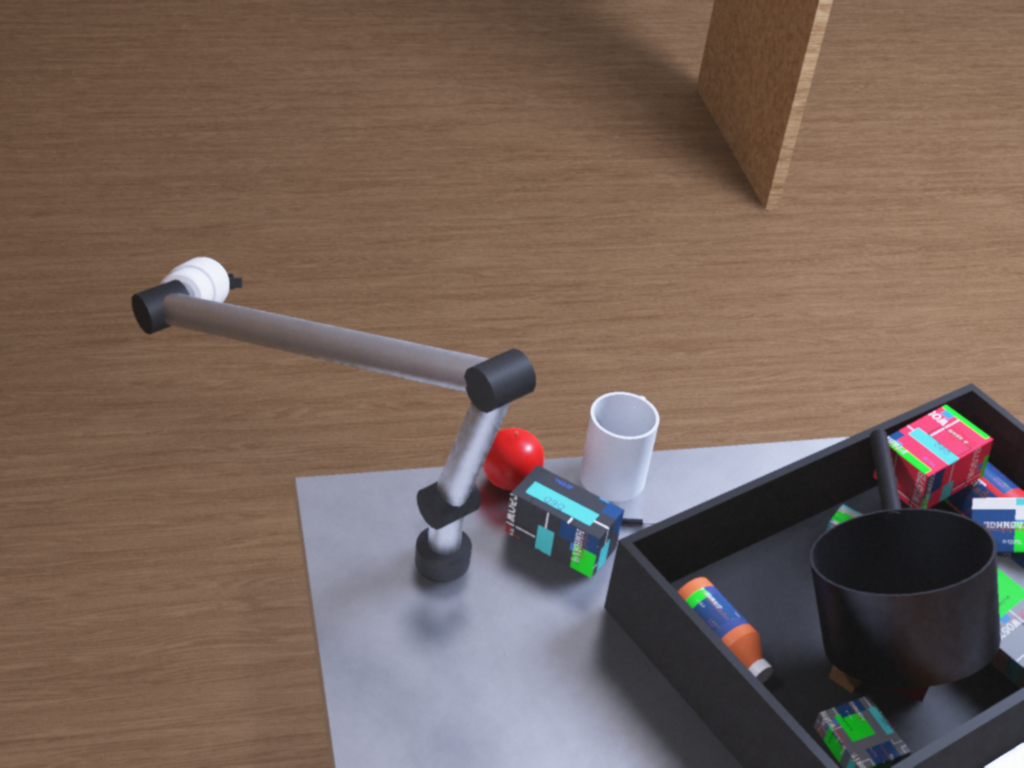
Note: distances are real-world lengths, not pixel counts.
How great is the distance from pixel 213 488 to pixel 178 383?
30.5 centimetres

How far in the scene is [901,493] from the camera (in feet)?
6.207

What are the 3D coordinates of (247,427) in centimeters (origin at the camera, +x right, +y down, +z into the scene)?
(-51.4, 8.5, 289.9)

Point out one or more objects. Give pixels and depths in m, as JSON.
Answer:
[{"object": "mug", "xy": [615, 455], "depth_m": 1.886}]

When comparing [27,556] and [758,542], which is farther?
[27,556]

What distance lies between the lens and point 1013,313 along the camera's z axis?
344.0 cm

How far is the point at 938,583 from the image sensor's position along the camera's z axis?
174.5 cm

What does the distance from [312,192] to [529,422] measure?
2.961 ft

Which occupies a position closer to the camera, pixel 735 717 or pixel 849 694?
pixel 735 717

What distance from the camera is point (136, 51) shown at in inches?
154.47

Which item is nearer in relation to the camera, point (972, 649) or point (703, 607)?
point (972, 649)

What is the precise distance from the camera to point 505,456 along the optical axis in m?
1.886

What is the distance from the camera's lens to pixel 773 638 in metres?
1.788

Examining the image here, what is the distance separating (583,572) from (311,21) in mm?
2695

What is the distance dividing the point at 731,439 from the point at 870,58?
177.3 cm

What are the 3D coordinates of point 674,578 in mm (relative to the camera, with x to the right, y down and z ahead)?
(200, 239, 1836)

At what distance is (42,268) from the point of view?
10.510ft

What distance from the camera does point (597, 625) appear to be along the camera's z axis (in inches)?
70.05
